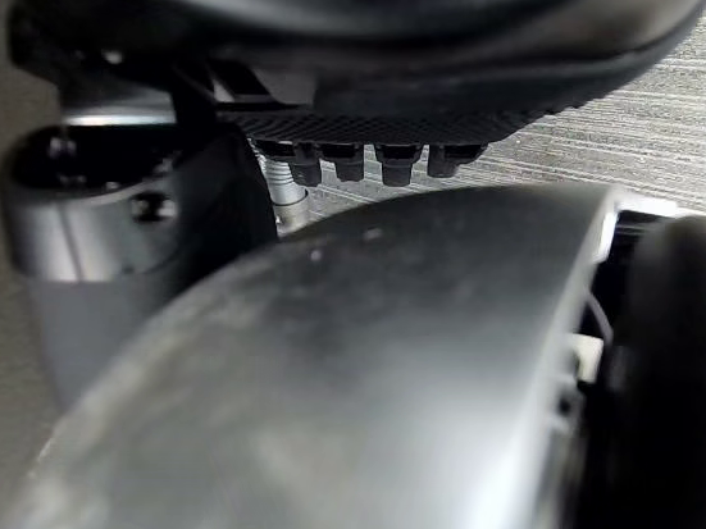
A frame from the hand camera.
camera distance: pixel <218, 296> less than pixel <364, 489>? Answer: no
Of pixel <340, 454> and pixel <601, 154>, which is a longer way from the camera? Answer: pixel <601, 154>
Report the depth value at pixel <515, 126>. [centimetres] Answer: 7.1 cm
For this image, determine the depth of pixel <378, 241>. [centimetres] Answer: 6.2 cm
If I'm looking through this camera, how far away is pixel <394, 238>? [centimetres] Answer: 6.0 cm
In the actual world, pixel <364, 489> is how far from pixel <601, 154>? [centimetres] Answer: 70.2 cm
